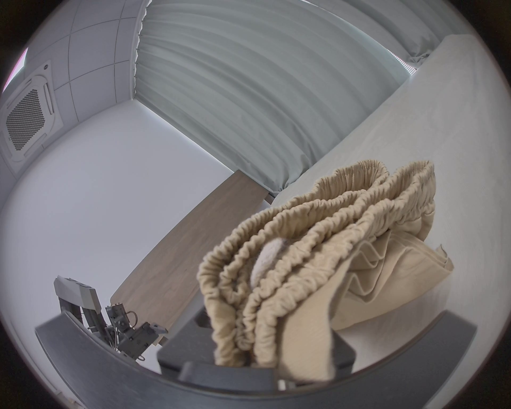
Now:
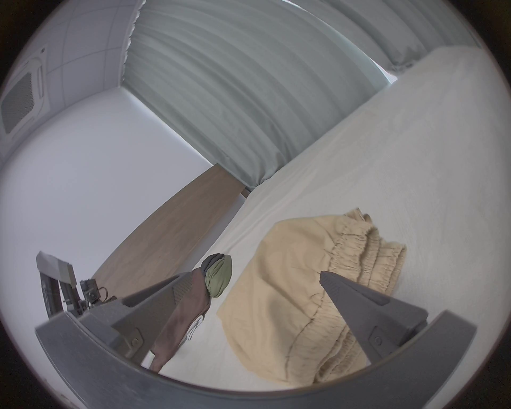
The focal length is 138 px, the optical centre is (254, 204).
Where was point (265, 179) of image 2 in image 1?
[290, 183]
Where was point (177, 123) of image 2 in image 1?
[194, 132]
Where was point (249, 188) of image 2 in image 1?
[273, 193]
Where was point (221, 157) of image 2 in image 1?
[241, 163]
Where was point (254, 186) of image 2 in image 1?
[277, 191]
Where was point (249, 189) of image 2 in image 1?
[273, 195]
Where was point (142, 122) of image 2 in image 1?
[158, 133]
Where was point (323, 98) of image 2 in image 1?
[346, 95]
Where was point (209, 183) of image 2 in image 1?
[231, 191]
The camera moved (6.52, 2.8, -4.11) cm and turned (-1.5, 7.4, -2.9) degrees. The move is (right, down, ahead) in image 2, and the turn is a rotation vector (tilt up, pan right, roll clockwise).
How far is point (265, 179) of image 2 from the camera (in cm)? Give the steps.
Same point in image 1: (290, 183)
Lens distortion: small
Corrected for the turn = (290, 183) rotated by (1.5, -7.4, 2.9) degrees = (273, 181)
Parallax in x = 273 − 265 = 8 px, too small to triangulate
Depth ≈ 127.7 cm
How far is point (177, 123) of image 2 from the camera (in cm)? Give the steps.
Same point in image 1: (194, 132)
Lens distortion: too large to triangulate
Depth ≈ 119.4 cm
